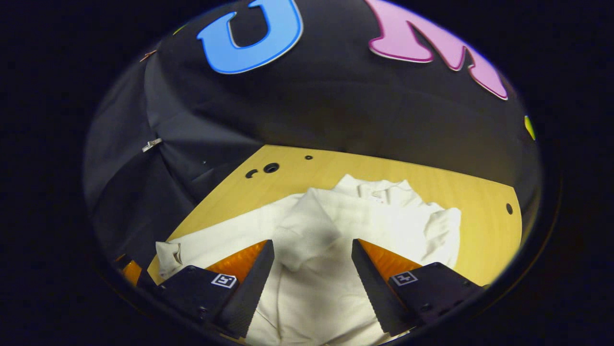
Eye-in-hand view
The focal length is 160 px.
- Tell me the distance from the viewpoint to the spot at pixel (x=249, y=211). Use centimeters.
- About 34.4 centimeters.
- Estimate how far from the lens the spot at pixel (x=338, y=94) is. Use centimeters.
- About 30.7 centimeters.
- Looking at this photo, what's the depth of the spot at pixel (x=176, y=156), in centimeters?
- About 50.1 centimeters.
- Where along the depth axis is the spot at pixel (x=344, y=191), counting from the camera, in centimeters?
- About 34.4 centimeters.
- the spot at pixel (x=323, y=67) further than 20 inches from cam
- No.
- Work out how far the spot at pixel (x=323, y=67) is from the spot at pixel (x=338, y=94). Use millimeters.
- About 83 millimeters.
